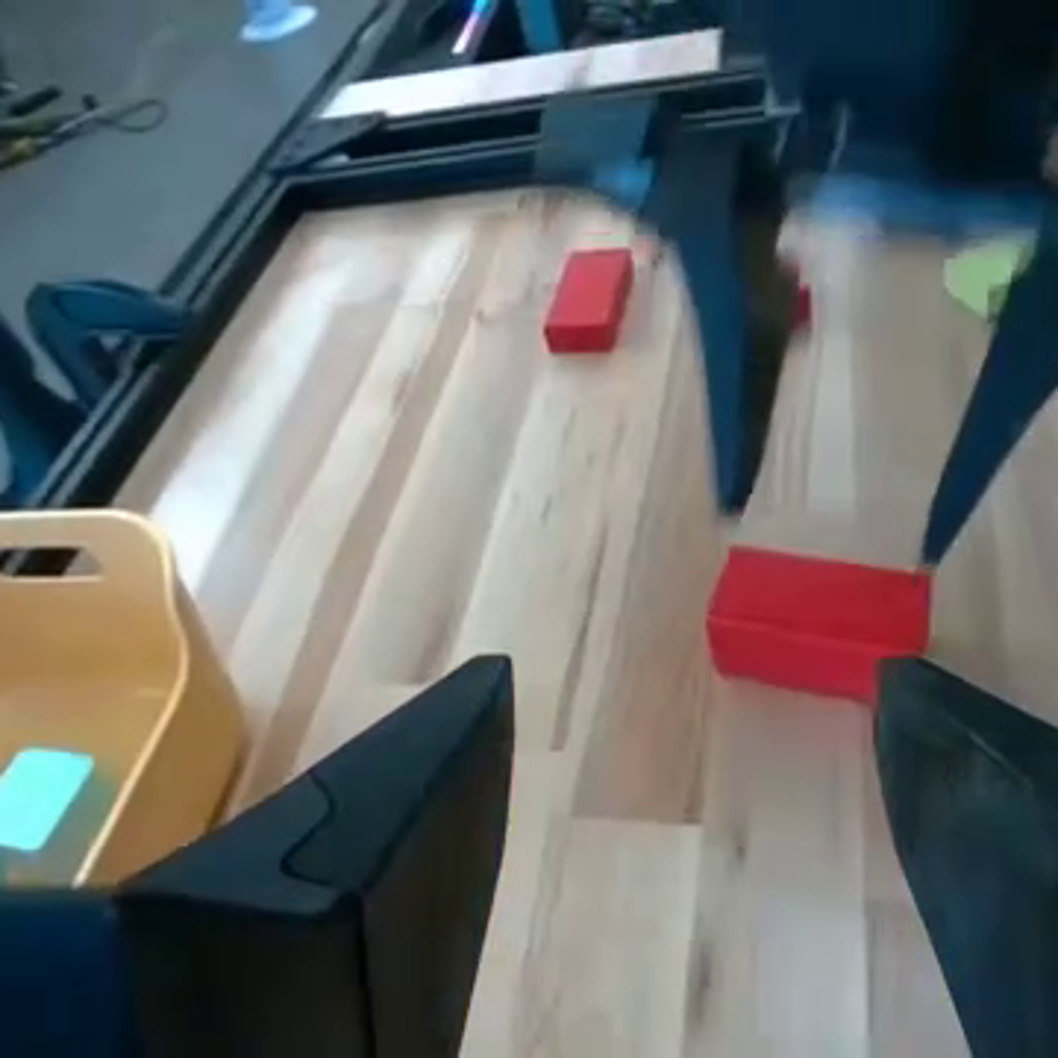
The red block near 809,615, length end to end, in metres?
Somewhere around 0.059 m.
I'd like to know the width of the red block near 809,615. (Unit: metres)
Looks like 0.039 m.
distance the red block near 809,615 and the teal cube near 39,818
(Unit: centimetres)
Roughly 22.8 cm.
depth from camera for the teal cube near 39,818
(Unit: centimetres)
Roughly 27.1 cm.
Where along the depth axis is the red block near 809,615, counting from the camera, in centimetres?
Maybe 27.0 cm.
